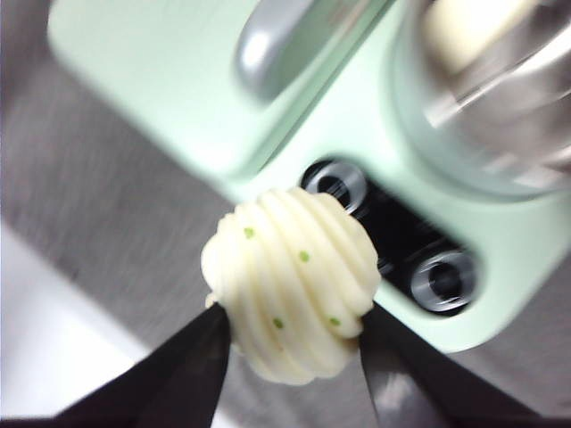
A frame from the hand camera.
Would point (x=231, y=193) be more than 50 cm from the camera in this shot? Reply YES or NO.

NO

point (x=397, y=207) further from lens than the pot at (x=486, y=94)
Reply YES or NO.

YES

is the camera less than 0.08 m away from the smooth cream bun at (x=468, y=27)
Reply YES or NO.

NO

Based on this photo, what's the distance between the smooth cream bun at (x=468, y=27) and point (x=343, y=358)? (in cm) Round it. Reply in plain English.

The distance of the smooth cream bun at (x=468, y=27) from point (x=343, y=358) is about 17 cm.

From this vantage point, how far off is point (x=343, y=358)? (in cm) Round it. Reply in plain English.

Seen from the camera, point (x=343, y=358) lies at a depth of 11 cm.

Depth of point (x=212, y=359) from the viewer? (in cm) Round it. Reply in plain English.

Point (x=212, y=359) sits 10 cm from the camera.

